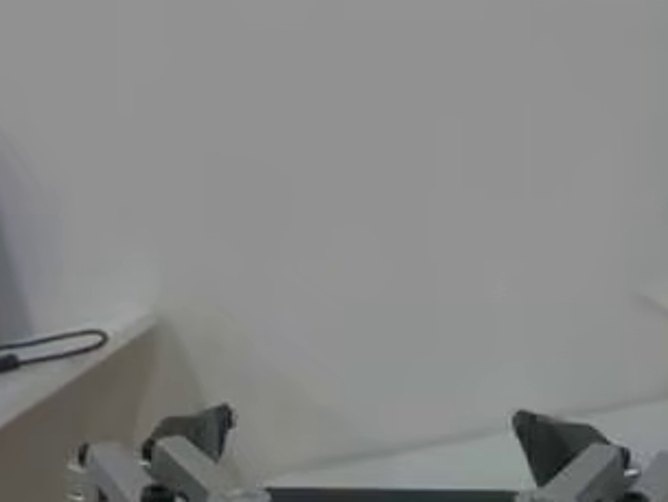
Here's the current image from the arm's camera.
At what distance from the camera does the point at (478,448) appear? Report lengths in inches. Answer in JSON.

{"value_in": 27.6}

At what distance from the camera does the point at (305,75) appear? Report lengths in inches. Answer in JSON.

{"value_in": 28.2}

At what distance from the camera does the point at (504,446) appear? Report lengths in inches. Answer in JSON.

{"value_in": 27.2}

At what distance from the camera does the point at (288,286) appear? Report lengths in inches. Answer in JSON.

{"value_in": 29.5}

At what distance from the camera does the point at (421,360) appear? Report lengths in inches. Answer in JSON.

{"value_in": 29.1}

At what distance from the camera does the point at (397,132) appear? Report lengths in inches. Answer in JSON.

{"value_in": 27.9}

